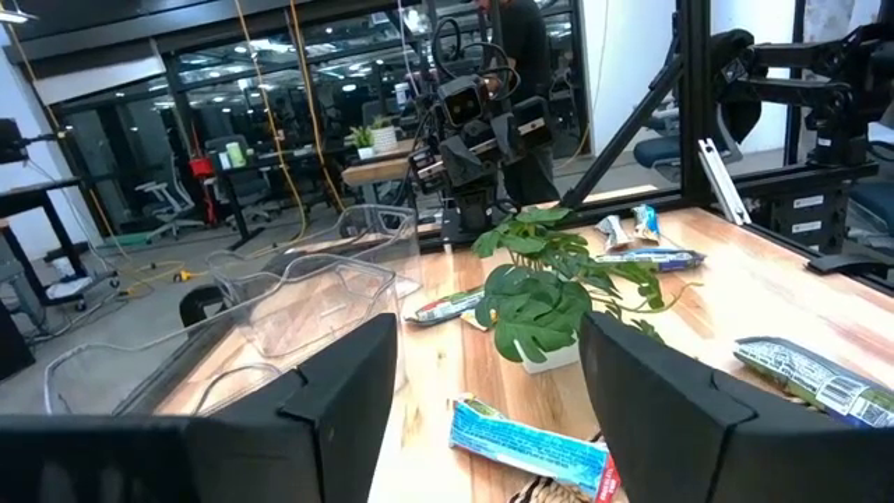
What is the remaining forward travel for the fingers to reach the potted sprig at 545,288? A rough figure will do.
21 cm.
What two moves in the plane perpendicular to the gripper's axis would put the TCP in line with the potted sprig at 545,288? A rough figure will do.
6 cm to the right and 8 cm down.
